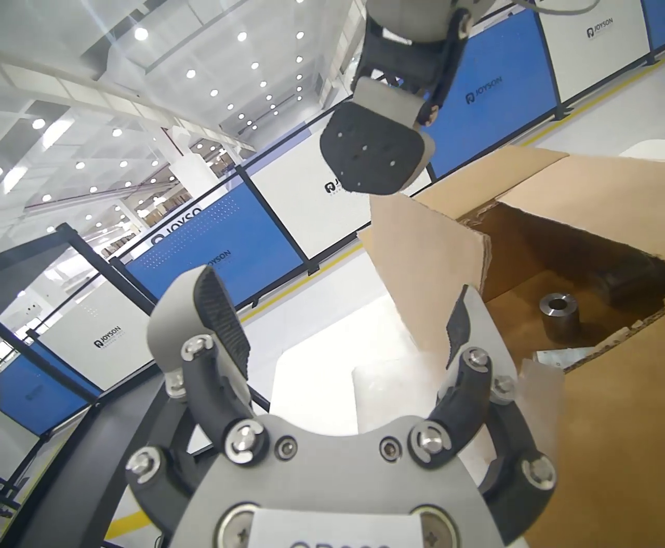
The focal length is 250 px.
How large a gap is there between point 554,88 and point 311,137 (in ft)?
7.666

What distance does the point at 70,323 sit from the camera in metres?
2.236

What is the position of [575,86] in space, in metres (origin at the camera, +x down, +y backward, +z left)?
(-1.820, -2.115, -2.279)

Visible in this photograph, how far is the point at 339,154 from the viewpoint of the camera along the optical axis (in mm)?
136

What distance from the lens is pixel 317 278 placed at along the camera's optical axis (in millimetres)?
2385

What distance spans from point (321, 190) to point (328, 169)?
0.187 meters

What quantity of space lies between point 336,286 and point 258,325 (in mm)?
816

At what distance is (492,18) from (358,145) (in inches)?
115.60

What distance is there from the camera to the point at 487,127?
7.224ft

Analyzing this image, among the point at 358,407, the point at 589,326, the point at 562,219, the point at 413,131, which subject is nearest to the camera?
the point at 413,131

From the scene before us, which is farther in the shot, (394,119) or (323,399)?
(323,399)

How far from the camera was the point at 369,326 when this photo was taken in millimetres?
521

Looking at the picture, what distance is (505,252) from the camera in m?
0.375

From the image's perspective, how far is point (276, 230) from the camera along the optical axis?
7.656 feet

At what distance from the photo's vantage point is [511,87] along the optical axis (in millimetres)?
2071

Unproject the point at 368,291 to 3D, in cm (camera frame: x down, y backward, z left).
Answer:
(12.4, -174.2, -20.4)

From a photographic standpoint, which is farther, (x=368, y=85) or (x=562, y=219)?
(x=562, y=219)

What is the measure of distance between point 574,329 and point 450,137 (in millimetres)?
2436

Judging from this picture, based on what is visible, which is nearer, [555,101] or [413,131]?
[413,131]

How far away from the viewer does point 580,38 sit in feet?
6.279

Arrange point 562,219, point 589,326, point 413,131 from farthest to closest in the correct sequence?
point 589,326
point 562,219
point 413,131

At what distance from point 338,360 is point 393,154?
43.6cm

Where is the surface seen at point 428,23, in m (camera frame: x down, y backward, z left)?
(-0.103, -0.094, -0.036)
